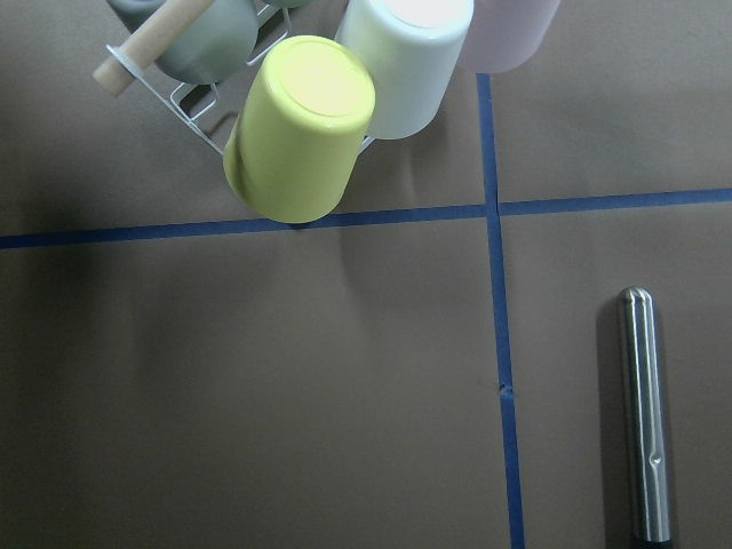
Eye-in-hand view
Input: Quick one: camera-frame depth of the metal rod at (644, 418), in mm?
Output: About 375 millimeters.
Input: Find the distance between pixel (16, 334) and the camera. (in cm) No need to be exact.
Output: About 41 centimeters.
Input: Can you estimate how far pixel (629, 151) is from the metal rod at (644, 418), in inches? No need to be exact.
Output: About 8 inches.
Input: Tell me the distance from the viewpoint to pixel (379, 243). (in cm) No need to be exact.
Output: About 40 centimeters.
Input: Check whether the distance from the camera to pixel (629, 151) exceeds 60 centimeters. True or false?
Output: False.
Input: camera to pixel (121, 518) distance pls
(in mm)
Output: About 395 millimeters.
